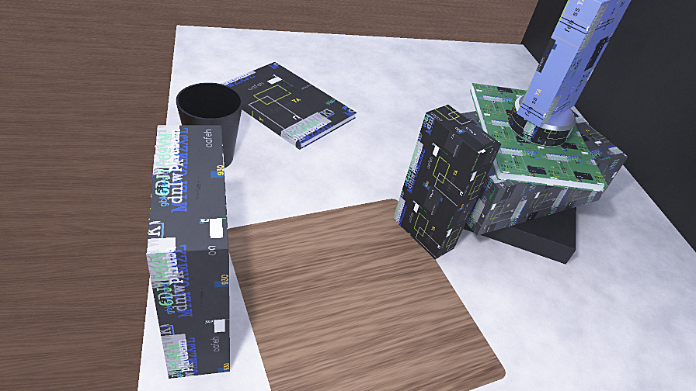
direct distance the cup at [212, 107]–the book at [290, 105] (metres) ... 0.17
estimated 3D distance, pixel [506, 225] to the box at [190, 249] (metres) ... 0.47
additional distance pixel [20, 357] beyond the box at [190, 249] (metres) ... 0.85
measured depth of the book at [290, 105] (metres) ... 0.90
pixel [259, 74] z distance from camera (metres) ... 0.96
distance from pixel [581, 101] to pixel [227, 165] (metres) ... 0.73
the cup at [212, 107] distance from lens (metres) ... 0.77
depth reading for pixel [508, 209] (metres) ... 0.70
